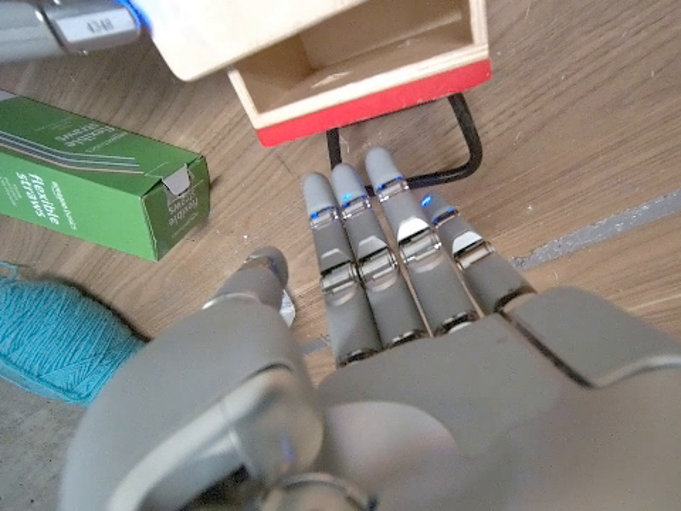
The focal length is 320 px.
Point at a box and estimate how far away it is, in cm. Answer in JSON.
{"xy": [33, 162], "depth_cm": 22.7}
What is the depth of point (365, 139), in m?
0.254
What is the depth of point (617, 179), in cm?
24.2
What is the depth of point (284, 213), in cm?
30.9
